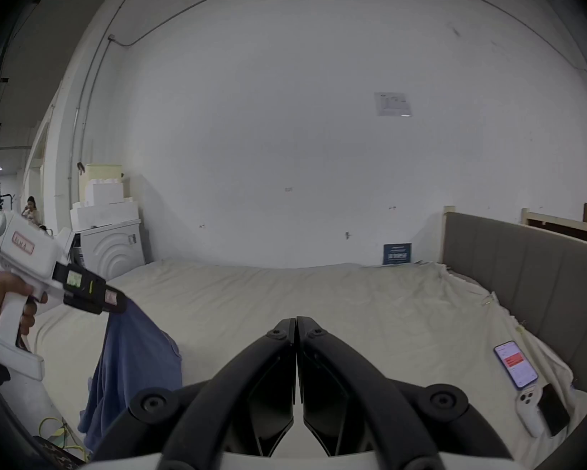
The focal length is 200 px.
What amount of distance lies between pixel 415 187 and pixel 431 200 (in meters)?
0.128

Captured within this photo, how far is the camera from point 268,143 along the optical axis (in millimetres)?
1155

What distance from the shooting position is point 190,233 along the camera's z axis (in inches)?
54.29

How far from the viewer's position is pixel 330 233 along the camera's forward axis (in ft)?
3.856

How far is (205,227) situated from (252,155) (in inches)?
23.45

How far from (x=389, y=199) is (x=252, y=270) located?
0.897m

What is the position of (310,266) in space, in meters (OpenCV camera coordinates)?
(0.103, 0.193, 1.233)

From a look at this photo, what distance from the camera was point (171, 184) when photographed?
135.2 centimetres

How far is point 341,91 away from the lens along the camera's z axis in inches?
39.53

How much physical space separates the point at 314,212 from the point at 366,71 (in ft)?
3.168

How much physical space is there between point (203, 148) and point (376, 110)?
3.762ft

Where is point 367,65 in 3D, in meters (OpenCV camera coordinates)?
(0.456, -1.069, 0.928)

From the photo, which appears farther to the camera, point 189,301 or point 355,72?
point 355,72

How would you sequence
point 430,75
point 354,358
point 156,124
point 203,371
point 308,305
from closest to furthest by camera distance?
point 354,358
point 203,371
point 308,305
point 430,75
point 156,124

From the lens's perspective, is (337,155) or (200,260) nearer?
(337,155)

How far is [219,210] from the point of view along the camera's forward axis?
129.9cm

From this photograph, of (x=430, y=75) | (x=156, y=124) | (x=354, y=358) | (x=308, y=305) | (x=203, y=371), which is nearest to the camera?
(x=354, y=358)

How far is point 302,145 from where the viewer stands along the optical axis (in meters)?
1.117

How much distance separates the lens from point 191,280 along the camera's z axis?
3.280ft

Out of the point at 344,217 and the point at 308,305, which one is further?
the point at 344,217

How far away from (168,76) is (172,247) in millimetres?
1522

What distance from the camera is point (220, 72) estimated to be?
1118mm

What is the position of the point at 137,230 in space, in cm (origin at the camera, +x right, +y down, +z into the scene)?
(-124.6, -3.1, 132.2)
